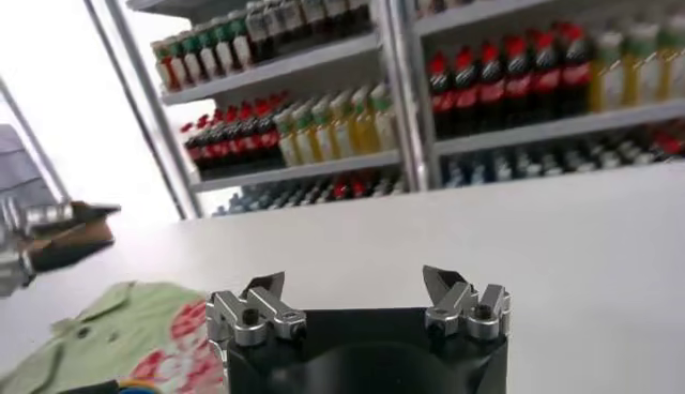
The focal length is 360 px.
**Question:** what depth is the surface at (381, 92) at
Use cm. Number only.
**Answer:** 113.4

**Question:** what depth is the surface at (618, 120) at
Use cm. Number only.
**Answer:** 93.6

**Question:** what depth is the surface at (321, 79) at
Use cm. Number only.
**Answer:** 148.1

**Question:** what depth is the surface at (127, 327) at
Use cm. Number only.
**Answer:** 46.1

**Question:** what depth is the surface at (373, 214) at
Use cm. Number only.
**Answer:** 60.2

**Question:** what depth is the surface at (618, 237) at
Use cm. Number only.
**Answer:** 38.9

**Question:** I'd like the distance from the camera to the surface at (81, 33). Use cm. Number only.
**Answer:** 210.7

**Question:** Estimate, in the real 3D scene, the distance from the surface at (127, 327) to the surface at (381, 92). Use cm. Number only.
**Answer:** 93.5

